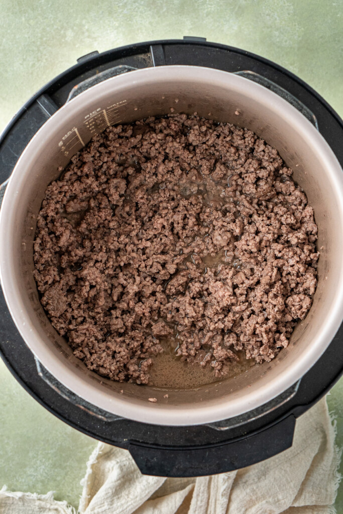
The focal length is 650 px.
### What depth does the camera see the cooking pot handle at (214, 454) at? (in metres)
It's 0.459m away.

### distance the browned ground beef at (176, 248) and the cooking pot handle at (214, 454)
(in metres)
My estimate is 0.166m.

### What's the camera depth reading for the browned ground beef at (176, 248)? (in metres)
It's about 0.531m away.

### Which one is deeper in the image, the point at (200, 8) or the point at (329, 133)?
That would be the point at (200, 8).

